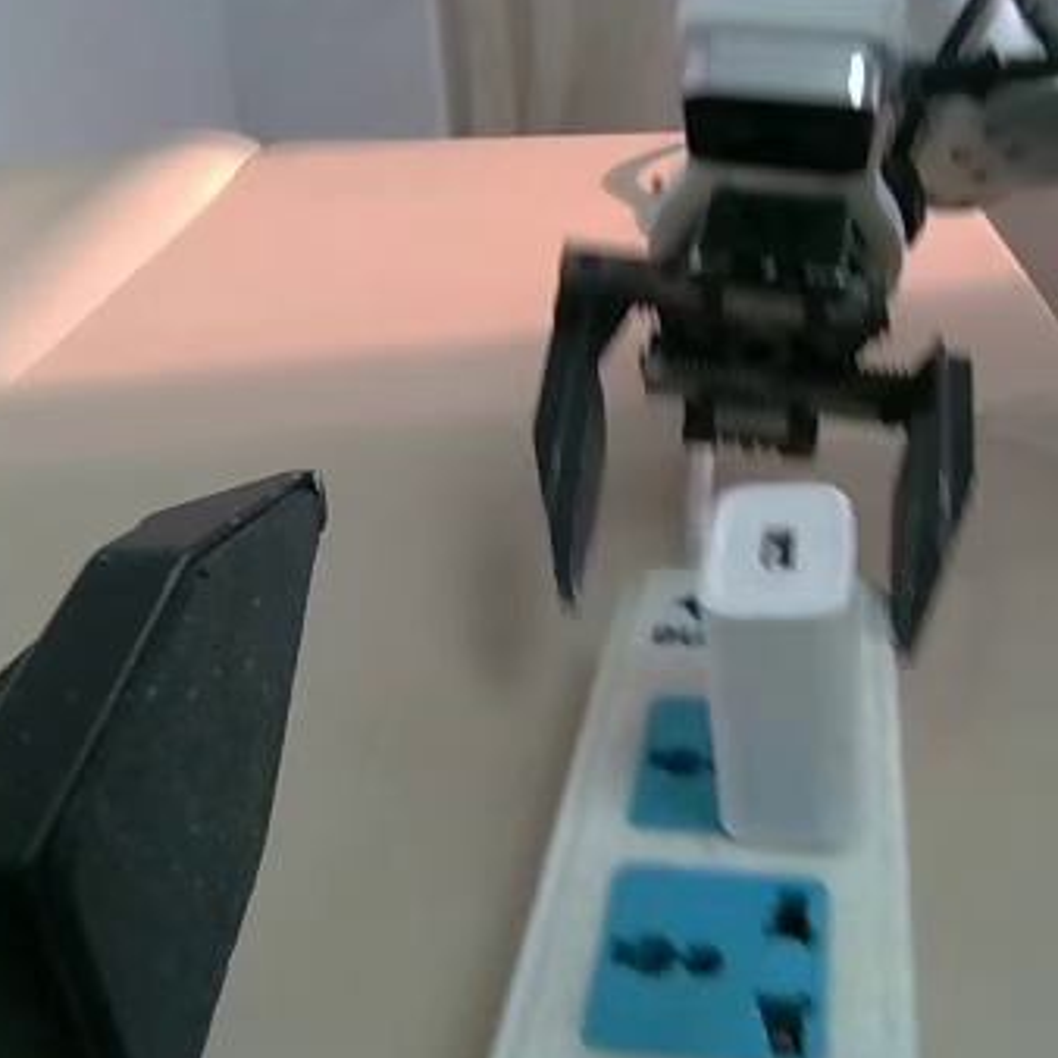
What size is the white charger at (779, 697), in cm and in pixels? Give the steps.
True span: about 6.0 cm
Endpoints: (779, 486), (779, 846)
Apparent span = 846 - 486 = 360 px
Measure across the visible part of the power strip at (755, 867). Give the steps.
True span: about 5.9 cm
Endpoints: (546, 867), (906, 867)
Apparent span = 906 - 546 = 360 px
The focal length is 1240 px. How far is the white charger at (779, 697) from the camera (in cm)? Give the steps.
Depth = focal length * true span / apparent span = 1240 * 6.0 / 360 = 20.7 cm
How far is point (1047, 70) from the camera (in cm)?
34.7
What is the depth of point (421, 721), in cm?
28.5
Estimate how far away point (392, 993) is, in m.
0.224
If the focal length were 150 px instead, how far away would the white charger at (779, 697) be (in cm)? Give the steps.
Depth = focal length * true span / apparent span = 150 * 6.0 / 360 = 2.5 cm
